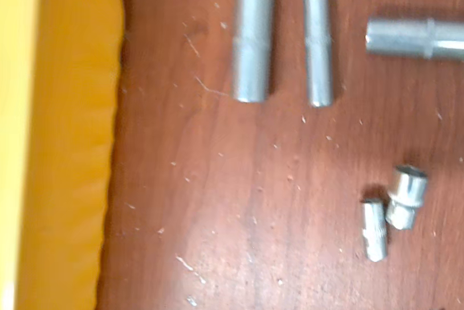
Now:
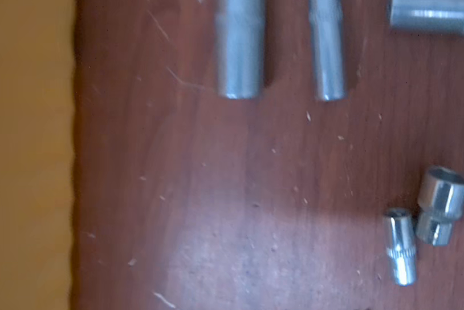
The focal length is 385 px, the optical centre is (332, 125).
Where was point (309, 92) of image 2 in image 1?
[304, 100]
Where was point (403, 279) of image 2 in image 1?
[375, 257]
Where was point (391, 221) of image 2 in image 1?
[365, 207]
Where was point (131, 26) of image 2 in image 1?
[171, 45]
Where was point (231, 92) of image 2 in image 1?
[243, 98]
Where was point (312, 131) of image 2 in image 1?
[305, 131]
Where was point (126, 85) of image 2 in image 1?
[165, 90]
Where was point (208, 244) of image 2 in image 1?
[220, 219]
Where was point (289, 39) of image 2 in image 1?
[290, 58]
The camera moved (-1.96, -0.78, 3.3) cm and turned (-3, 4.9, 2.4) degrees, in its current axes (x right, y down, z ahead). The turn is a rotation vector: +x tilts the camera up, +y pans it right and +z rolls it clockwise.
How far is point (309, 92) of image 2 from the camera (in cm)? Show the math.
Same point in image 1: (304, 100)
Lens distortion: small
Without the rotation = (304, 100) rotated by (3, -4.9, -2.4) degrees = (269, 81)
Disparity in x = 269 - 309 = -40 px
Pixels from centre = 269 - 332 = -63 px
Depth = (focal length * move right - pixels from centre * move ahead) / disparity = (385 * (-1.96) - (-63) * 3.3) / (-40) = (-754.6 - (-207.9)) / (-40) = -546.7 / (-40) = 13.7 cm
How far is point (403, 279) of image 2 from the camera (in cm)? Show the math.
Same point in image 1: (375, 257)
Lens distortion: small, but non-square pixels can throw off triangulation
Estimated depth ≈ 13.7 cm
